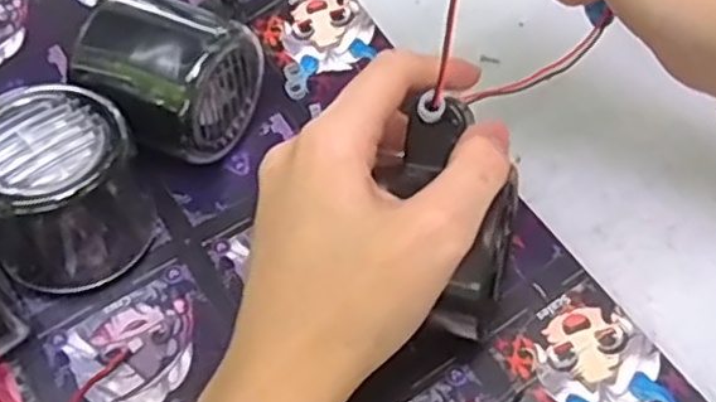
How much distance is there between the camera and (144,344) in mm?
283

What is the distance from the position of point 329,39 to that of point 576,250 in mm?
144

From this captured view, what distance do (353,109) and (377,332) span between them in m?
0.07

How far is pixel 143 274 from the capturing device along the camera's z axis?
0.30 metres

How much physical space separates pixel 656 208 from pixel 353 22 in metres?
0.15

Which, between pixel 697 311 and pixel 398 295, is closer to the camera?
pixel 398 295

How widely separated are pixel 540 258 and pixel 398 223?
96 mm

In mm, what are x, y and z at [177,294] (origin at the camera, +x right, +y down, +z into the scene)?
(-67, 35, 292)

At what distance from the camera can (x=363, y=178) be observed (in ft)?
0.73

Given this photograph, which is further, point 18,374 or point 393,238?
point 18,374

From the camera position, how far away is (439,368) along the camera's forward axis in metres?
0.27

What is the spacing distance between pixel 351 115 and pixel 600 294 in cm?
11.7

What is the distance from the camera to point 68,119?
0.899 ft

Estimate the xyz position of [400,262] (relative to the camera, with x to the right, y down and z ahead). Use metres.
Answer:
(0.012, 0.017, 0.209)

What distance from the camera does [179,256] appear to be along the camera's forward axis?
0.30m

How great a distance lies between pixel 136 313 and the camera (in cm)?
29.0

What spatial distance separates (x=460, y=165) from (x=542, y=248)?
0.273ft

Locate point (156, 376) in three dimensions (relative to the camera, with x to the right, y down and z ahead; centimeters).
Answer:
(-7.1, 6.2, 27.8)

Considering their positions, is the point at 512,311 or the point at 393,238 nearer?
the point at 393,238

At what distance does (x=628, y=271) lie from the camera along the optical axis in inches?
11.01

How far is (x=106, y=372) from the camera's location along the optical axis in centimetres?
27.9
